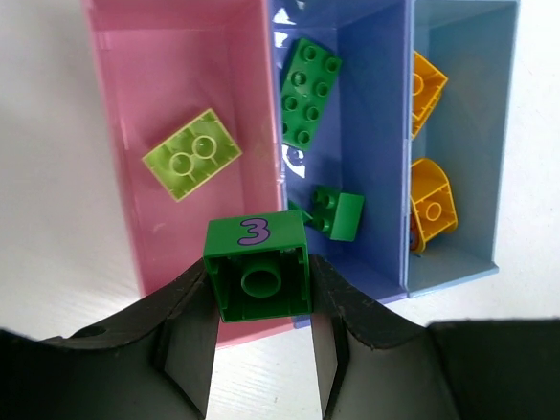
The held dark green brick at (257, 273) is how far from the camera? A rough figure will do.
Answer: It's 13 cm away.
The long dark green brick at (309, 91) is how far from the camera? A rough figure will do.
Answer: It's 24 cm away.
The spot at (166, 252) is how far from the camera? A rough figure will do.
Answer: It's 24 cm away.
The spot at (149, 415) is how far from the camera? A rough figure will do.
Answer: It's 7 cm away.
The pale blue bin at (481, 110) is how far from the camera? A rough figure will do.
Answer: It's 24 cm away.
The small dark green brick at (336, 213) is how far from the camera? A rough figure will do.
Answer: It's 24 cm away.
